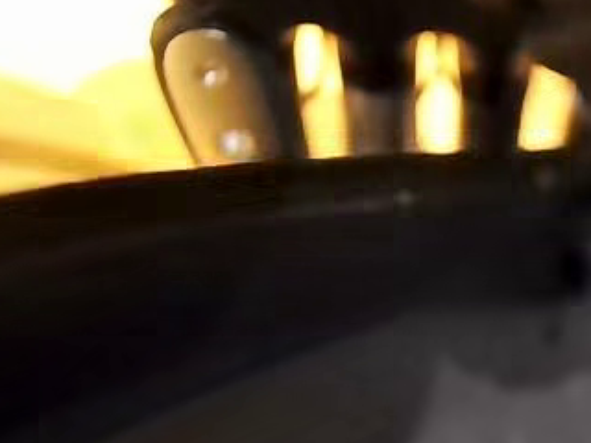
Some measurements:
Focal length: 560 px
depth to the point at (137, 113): 0.101 m
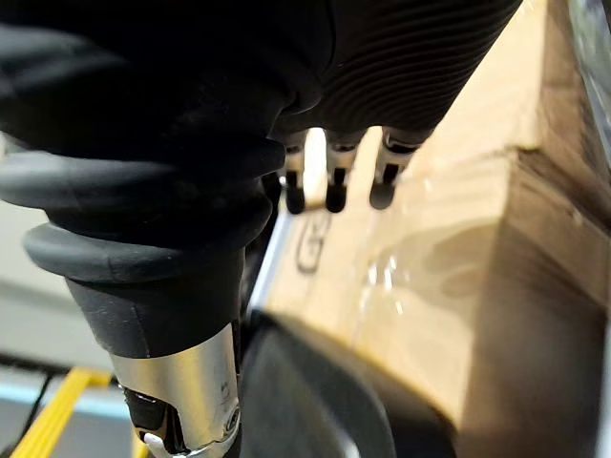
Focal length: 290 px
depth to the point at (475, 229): 0.145 m
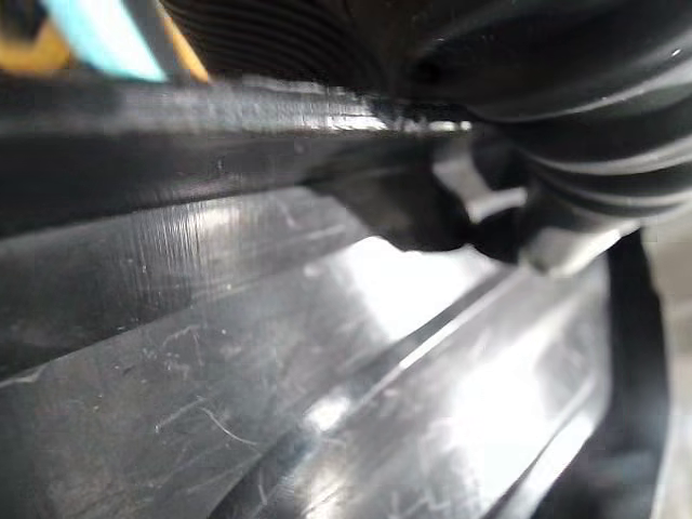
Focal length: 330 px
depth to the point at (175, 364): 0.061 m
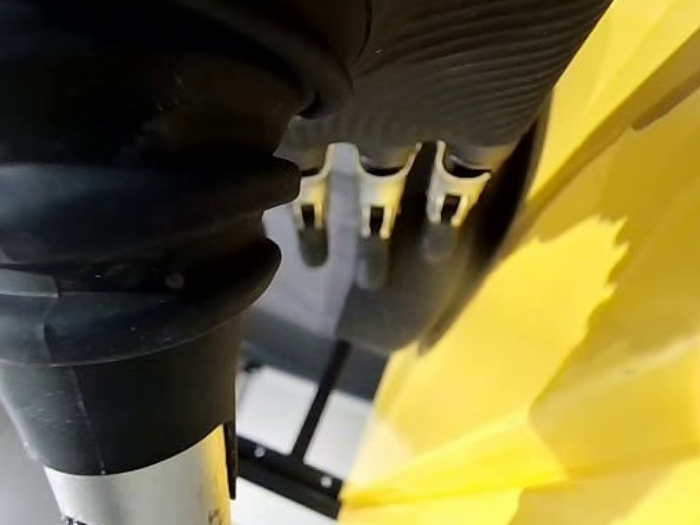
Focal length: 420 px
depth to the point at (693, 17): 0.125 m
